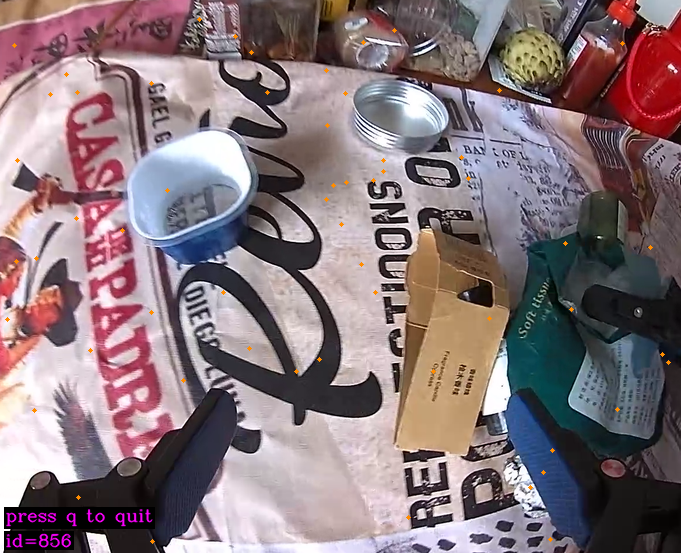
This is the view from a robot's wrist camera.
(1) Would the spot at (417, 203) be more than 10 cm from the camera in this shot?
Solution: yes
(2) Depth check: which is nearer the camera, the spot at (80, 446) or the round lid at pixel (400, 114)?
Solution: the spot at (80, 446)
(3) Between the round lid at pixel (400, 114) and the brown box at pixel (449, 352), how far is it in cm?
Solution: approx. 18.0 cm
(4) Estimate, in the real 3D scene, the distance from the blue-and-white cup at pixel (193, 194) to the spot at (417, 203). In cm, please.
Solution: approx. 14.3 cm
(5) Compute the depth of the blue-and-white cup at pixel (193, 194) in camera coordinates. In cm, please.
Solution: approx. 21.2 cm
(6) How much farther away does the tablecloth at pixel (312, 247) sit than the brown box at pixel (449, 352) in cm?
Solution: approx. 5.3 cm
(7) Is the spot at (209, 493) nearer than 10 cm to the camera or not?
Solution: no
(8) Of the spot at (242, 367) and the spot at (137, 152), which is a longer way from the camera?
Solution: the spot at (137, 152)
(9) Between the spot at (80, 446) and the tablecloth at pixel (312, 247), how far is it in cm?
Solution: approx. 18.0 cm
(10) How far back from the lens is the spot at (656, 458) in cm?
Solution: approx. 15.5 cm
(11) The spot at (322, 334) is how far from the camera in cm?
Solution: approx. 18.2 cm
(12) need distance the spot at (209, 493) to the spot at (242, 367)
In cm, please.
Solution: approx. 6.8 cm
